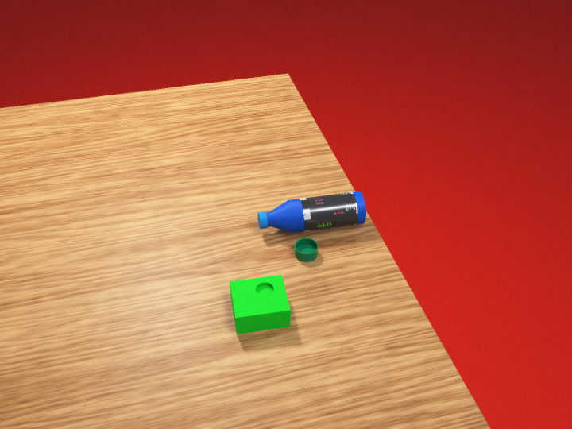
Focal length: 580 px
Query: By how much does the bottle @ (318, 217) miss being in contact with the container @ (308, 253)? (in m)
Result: 0.019m.
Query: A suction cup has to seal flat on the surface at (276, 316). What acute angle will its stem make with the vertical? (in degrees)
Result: 89°.
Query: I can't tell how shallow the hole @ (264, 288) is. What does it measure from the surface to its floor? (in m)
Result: 0.008m.
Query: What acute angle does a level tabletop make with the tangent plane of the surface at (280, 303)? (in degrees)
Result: 0°.
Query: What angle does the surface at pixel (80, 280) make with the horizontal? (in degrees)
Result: 0°.
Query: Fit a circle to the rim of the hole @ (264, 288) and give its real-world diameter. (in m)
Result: 0.028m.
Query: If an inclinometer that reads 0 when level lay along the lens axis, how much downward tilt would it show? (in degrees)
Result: 40°.
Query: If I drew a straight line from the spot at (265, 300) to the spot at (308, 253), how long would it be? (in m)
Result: 0.142m.
